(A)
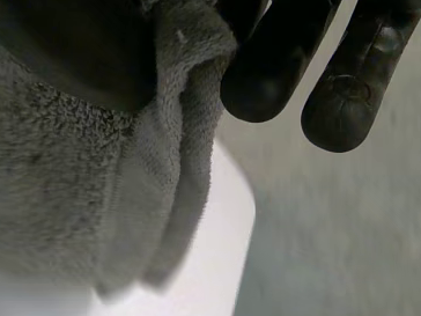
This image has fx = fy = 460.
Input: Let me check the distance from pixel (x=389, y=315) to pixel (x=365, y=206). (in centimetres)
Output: Around 19.4 centimetres
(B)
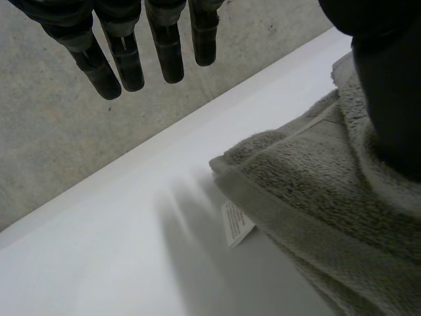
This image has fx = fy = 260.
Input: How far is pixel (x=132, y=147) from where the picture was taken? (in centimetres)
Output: Around 58.4 centimetres
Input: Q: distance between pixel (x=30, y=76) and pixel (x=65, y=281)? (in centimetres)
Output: Around 44.4 centimetres
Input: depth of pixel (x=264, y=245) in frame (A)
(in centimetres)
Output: Around 69.8 centimetres
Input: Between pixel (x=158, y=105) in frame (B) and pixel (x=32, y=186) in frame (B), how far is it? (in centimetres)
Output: Around 31.8 centimetres
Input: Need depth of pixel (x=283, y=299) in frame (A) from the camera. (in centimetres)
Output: Around 73.2 centimetres
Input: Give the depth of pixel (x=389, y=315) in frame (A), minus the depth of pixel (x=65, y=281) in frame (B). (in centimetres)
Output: 48.9 centimetres
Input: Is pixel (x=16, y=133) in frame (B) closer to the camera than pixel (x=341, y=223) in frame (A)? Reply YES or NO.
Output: YES
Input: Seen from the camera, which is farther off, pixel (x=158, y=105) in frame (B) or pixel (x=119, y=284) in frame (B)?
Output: Pixel (x=158, y=105) in frame (B)
